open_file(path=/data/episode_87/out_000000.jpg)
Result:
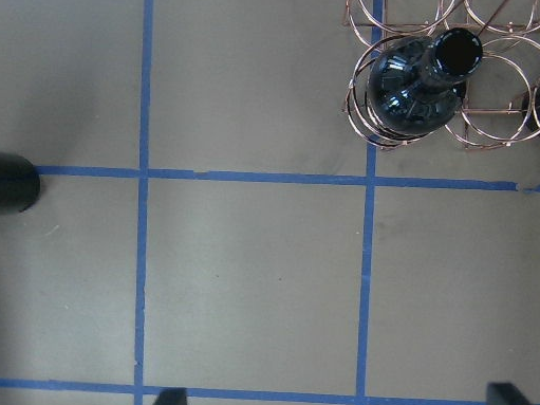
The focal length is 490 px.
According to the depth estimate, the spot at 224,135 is 0.534 meters from the camera.
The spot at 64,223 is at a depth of 0.554 meters.
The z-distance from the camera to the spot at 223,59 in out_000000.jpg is 0.531 meters.
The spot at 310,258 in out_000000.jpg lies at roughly 0.530 meters from the camera.
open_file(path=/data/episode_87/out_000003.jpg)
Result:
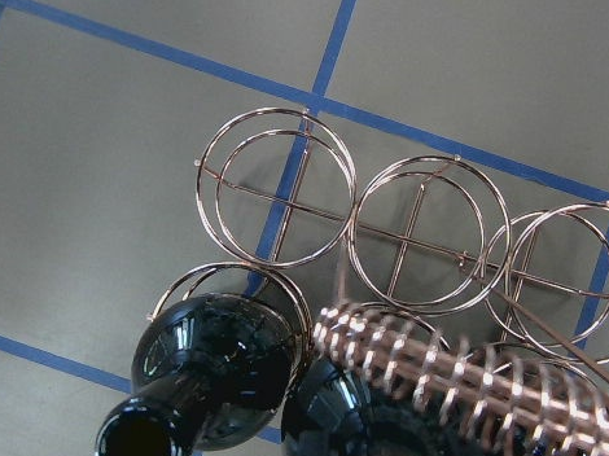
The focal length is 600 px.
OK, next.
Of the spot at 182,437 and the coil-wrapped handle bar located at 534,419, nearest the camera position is the coil-wrapped handle bar located at 534,419.
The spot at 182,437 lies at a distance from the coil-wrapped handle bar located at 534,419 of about 0.113 meters.
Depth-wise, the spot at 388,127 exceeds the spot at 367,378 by 0.324 meters.
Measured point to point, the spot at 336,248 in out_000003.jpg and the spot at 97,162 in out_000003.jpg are 0.185 meters apart.
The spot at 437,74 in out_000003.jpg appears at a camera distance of 0.438 meters.
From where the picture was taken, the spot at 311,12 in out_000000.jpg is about 0.520 meters away.
